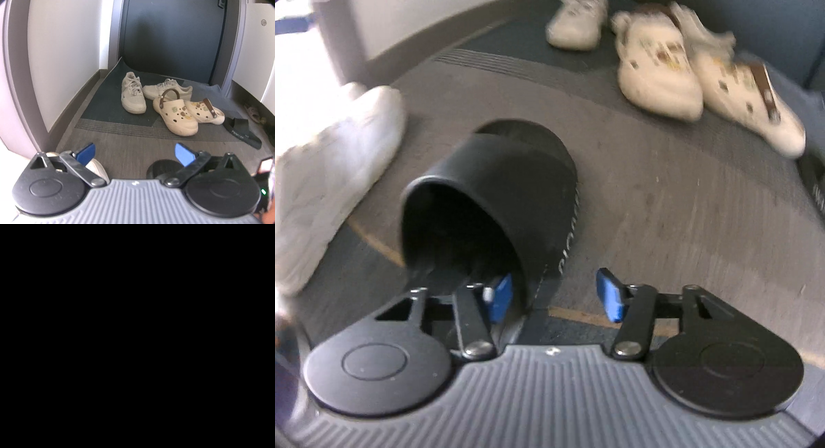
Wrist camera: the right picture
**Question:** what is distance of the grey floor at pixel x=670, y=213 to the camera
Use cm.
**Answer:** 23.0

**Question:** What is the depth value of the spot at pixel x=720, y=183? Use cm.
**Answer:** 24.9

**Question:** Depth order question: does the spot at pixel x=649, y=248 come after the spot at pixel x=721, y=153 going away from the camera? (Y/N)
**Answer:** N.

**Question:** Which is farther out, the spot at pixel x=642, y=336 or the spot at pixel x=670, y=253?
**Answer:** spot at pixel x=670, y=253

